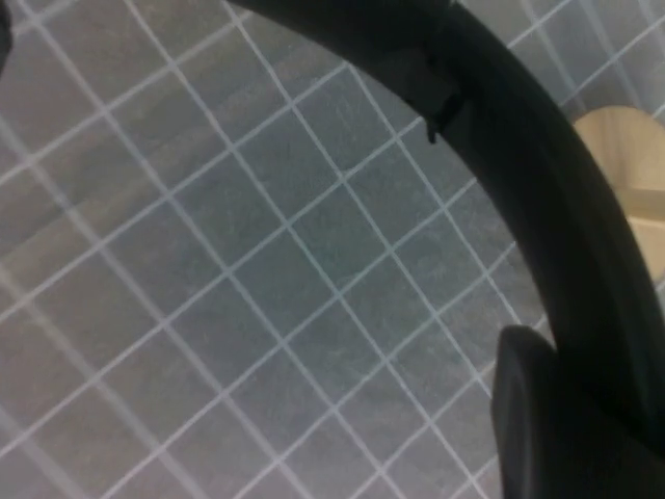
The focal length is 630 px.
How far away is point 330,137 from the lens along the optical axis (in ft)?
0.908

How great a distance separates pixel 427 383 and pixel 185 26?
0.191m

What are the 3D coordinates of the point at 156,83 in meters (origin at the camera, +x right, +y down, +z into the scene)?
(-0.067, -0.069, 0.253)

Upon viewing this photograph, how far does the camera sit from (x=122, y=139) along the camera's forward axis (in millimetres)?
249

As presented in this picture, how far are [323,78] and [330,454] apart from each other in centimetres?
16.8

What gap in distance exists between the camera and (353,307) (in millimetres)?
285

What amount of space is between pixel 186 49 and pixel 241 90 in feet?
0.088

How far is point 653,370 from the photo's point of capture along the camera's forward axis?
0.285ft

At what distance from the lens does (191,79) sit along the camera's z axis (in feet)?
0.843

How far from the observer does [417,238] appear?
0.295 metres

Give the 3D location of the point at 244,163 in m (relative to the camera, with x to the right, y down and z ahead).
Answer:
(-0.034, -0.039, 0.265)

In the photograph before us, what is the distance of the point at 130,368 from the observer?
253mm

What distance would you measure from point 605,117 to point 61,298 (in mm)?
267

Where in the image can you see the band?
[540, 177]

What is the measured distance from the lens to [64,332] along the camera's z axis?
0.244m
